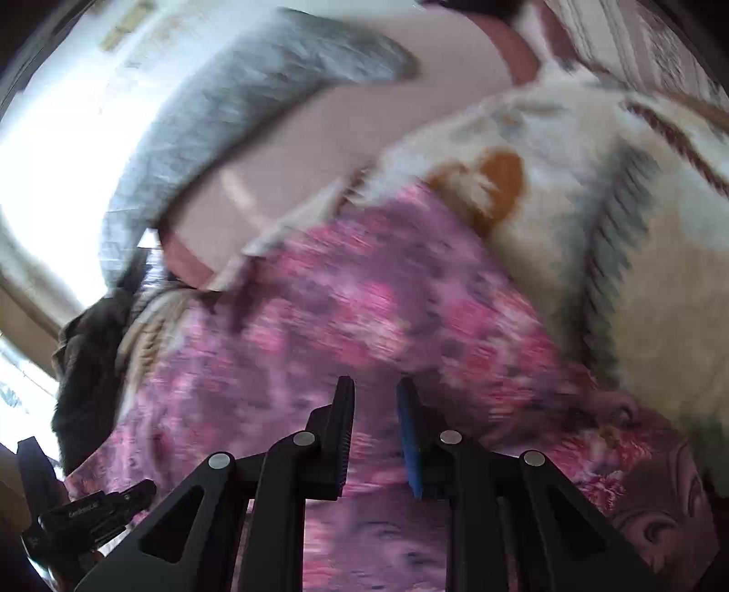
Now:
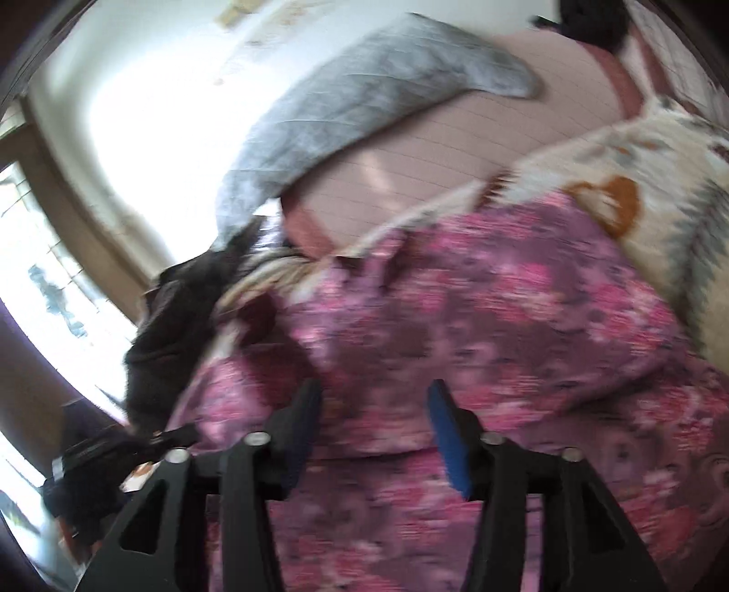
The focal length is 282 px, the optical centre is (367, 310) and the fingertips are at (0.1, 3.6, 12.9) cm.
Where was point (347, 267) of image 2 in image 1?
[207, 305]
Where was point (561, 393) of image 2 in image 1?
[399, 461]
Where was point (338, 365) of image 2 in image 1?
[203, 420]
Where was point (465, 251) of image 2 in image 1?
[309, 274]
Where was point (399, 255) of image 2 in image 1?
[249, 286]
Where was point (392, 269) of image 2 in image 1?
[244, 303]
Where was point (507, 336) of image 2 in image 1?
[344, 382]
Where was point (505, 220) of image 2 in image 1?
[350, 229]
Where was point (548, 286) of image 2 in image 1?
[393, 311]
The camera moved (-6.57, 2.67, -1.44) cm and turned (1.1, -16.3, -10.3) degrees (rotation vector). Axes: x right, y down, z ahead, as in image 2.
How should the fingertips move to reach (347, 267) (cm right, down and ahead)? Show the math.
Same point in image 1: (207, 305)
Lens distortion: too large to triangulate
Depth ≈ 34.1 cm
Right of the camera = (x - centre x) · depth / focal length = (347 - 367) · 34.1 / 282 = -2.4 cm
Down from the camera = (y - centre y) · depth / focal length = (267 - 310) · 34.1 / 282 = -5.2 cm
From the fingertips = (right, down, depth) - fingertips = (-2.4, -5.2, 34.1) - (0.1, 3.6, 12.9) = (-2.5, -8.8, 21.2) cm
Between the fingers? no
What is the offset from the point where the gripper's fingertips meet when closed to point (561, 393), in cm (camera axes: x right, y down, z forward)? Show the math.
Same point in image 1: (399, 461)
Lens distortion: too large to triangulate
Depth ≈ 10.9 cm
Right of the camera ≈ 9.4 cm
Down from the camera ≈ 4.0 cm
From the fingertips = (right, down, depth) - fingertips = (9.4, 4.0, 10.9) - (0.1, 3.6, 12.9) = (9.3, 0.4, -2.0) cm
Between the fingers? no
